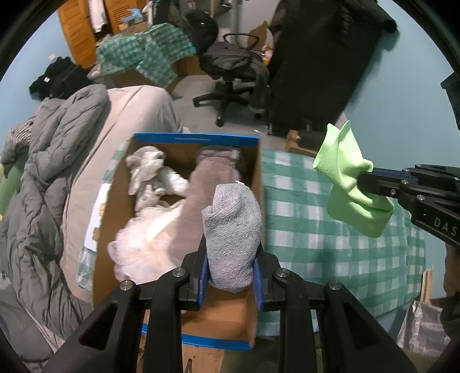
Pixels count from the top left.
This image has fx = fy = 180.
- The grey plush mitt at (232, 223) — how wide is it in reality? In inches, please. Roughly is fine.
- About 1 in.
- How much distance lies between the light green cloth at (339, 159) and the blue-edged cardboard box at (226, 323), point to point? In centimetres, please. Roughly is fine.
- About 30 cm.
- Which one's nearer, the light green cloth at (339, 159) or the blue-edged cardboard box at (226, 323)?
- The light green cloth.
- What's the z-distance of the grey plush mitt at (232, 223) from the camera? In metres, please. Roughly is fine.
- About 0.09 m.
